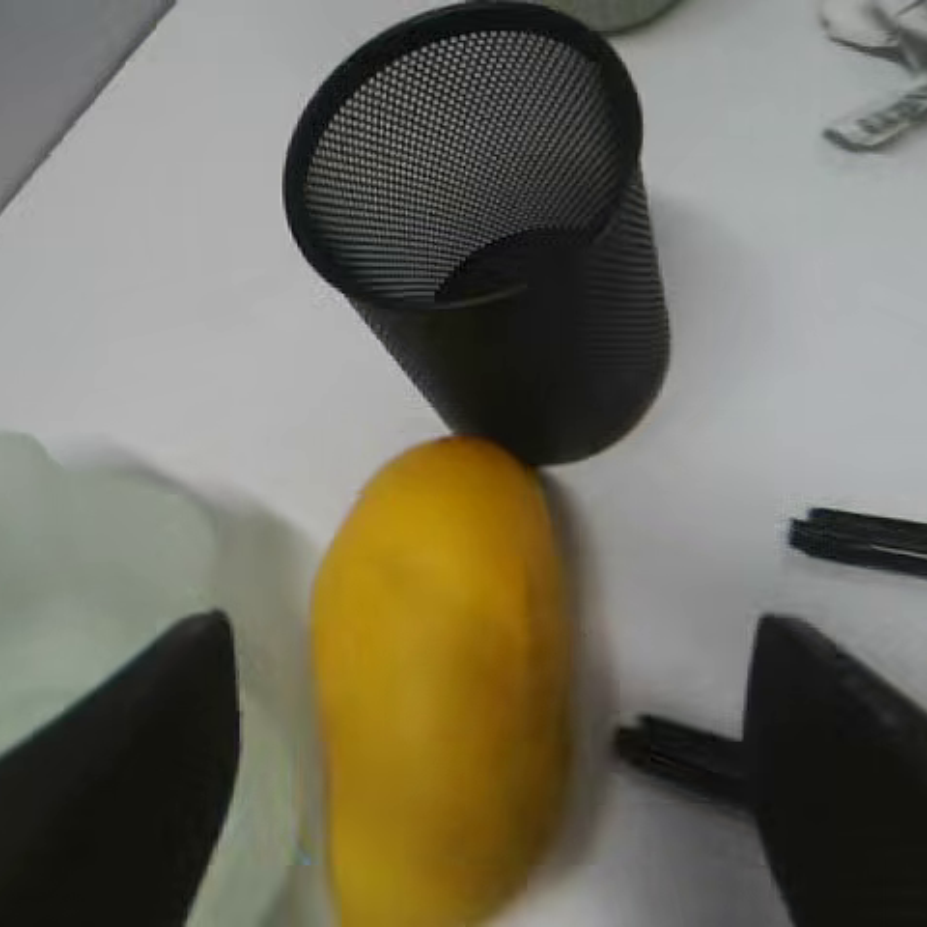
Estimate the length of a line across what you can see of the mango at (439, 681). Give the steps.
Actual size: about 6.2 cm
Edge pixels: (315, 681), (572, 681)
Size in pixels = 572 - 315 = 257 px
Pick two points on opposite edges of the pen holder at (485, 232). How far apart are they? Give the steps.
Actual size: about 7.8 cm
Edge pixels: (306, 259), (649, 215)
Size in pixels = sqrt((649 - 306)^2 + (259 - 215)^2) = 346 px
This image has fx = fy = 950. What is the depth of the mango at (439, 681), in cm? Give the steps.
Depth = focal length * actual size / size in pixels = 950 * 6.2 / 257 = 22.9 cm
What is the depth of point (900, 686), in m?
0.232
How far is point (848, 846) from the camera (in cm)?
9.1
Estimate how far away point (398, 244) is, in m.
0.262
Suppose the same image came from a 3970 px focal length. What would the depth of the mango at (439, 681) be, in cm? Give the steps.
Depth = focal length * actual size / size in pixels = 3970 * 6.2 / 257 = 95.8 cm
